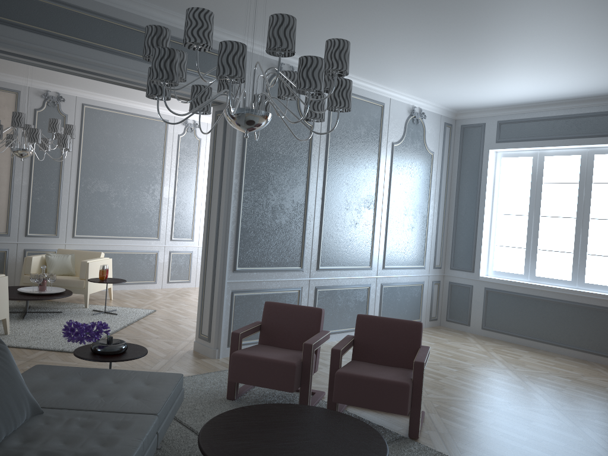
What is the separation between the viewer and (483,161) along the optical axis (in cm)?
646

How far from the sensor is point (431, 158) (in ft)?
21.2

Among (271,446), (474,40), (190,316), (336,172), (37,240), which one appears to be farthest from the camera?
(37,240)

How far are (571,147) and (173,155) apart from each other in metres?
5.48

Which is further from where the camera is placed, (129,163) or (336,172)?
(129,163)

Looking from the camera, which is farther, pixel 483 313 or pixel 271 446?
pixel 483 313

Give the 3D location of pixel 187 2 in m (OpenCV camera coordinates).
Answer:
(-0.84, -1.56, 3.78)

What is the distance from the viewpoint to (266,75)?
8.40 ft

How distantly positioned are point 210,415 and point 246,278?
1595mm

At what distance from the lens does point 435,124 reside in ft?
21.2

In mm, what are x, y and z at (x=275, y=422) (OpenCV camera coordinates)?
(-140, 1012, 2617)

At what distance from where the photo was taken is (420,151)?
6301 millimetres

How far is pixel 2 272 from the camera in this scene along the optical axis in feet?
21.7

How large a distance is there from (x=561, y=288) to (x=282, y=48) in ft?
15.8

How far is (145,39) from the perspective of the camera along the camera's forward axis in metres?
2.33

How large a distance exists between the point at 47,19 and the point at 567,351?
5683mm

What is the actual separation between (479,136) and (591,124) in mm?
1285

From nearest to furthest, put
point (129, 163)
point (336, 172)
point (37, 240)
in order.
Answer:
point (336, 172), point (37, 240), point (129, 163)

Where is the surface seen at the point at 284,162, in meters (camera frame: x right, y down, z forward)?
(-0.18, -0.52, 4.90)

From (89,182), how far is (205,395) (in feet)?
15.4

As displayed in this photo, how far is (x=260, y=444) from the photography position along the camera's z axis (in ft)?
7.72

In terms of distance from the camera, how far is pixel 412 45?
4.34 meters
